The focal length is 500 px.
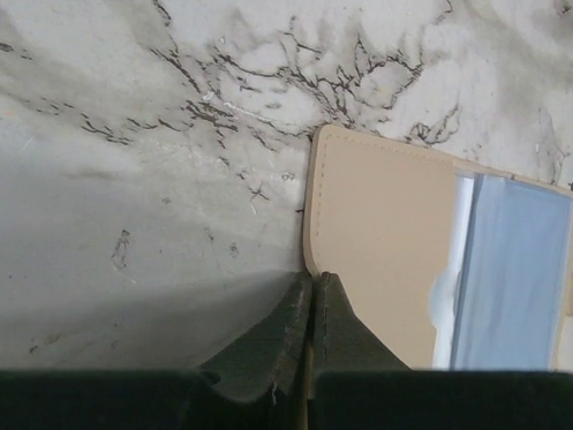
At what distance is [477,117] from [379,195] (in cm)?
6.1

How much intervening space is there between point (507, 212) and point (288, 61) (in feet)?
0.387

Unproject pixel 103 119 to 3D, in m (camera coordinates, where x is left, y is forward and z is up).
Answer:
(0.042, 0.120, 0.022)

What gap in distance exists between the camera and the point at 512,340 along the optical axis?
0.211 m

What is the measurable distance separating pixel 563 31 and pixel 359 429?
0.247 meters

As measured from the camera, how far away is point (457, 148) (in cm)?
18.6

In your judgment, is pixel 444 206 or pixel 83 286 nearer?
pixel 83 286

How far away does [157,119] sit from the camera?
127 mm

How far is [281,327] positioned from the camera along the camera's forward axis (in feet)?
0.322

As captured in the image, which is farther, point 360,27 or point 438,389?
point 360,27

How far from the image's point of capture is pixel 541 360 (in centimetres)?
22.3

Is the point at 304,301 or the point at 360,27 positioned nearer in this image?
the point at 304,301

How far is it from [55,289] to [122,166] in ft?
0.104

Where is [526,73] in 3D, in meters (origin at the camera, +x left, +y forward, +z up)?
(-0.104, 0.207, 0.062)

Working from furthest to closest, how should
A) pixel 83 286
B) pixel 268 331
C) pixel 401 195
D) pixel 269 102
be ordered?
pixel 401 195 > pixel 269 102 > pixel 83 286 > pixel 268 331

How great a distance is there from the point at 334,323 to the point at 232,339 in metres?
0.051

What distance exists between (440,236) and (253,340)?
110 mm

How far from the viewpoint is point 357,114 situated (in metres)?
0.160

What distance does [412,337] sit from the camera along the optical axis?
17.8 centimetres

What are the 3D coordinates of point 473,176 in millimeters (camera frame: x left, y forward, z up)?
(-74, 190, 15)

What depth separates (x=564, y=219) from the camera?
8.95 inches

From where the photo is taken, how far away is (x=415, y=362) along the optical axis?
0.180m

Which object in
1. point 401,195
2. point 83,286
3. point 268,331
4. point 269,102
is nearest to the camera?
point 268,331
